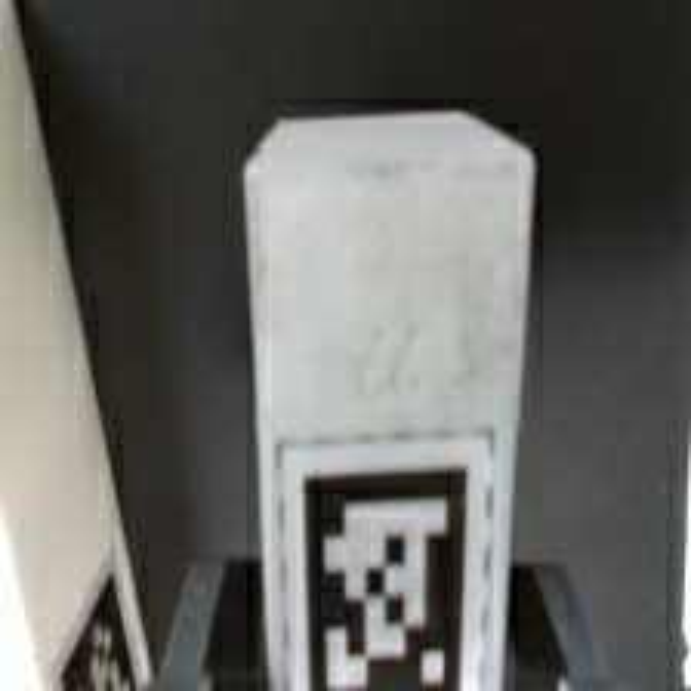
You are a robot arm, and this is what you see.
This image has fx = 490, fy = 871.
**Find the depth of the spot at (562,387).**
0.106 metres

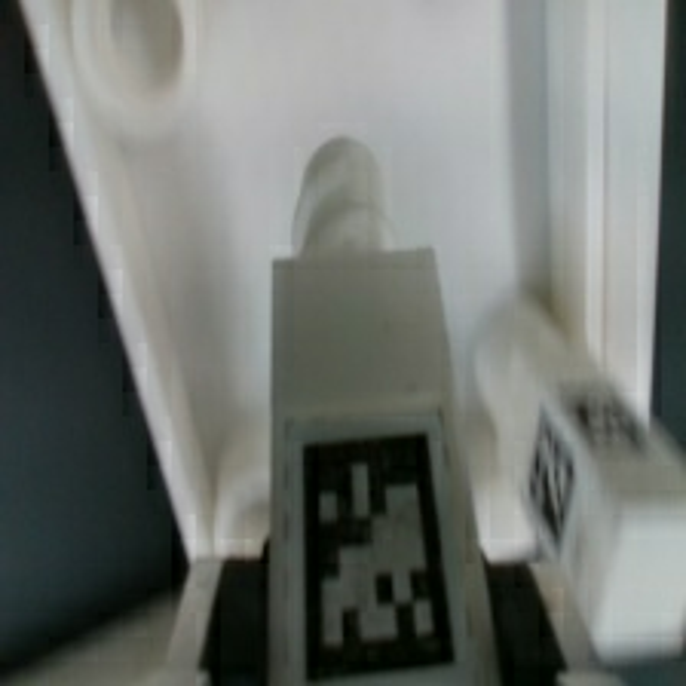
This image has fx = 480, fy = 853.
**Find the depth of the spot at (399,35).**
0.180 metres

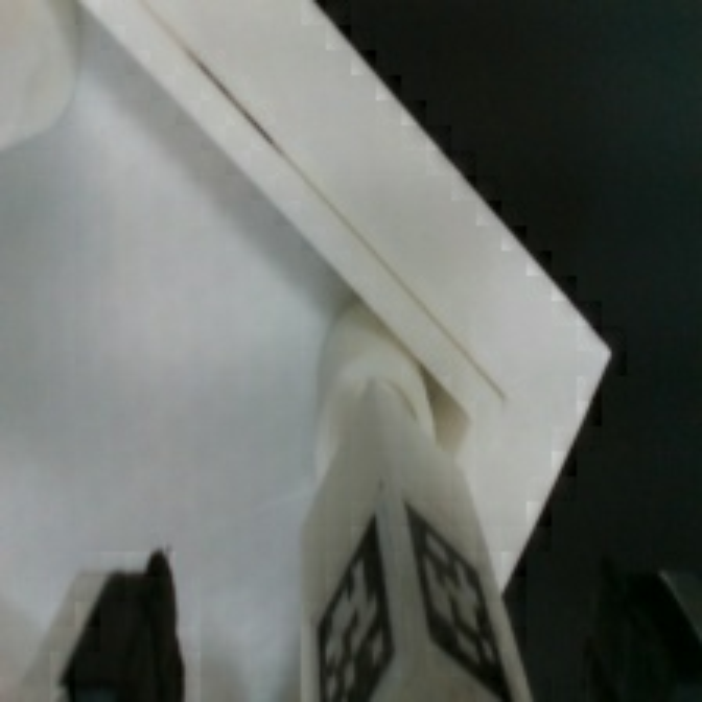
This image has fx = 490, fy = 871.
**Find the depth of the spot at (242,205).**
0.151 metres

